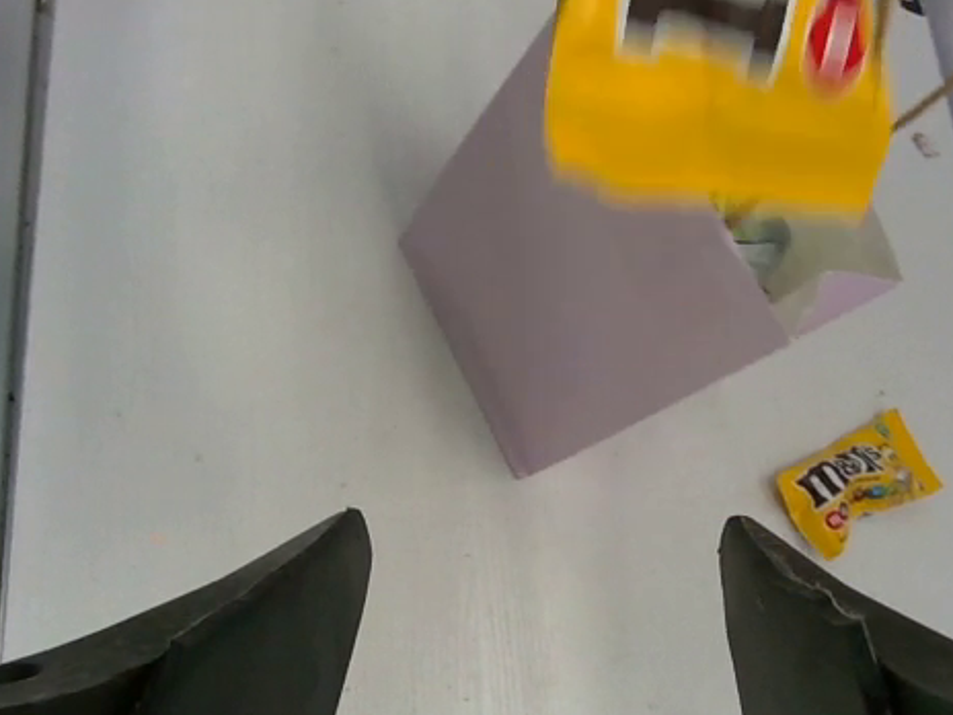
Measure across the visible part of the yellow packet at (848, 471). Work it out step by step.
Actual size ≈ 5.5 cm
Endpoints: (832, 444), (873, 513)
Apparent size = √((873 − 832)² + (513 − 444)²) = 80 px
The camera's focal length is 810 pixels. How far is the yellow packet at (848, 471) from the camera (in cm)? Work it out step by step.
Distance from the camera = focal length × actual size ÷ apparent size = 810 × 5.5 ÷ 80 = 55.7 cm
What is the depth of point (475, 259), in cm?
39.1
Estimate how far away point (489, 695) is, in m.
0.400
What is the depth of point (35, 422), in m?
0.340
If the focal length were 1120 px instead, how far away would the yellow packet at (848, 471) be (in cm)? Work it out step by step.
Distance from the camera = focal length × actual size ÷ apparent size = 1120 × 5.5 ÷ 80 = 77.0 cm
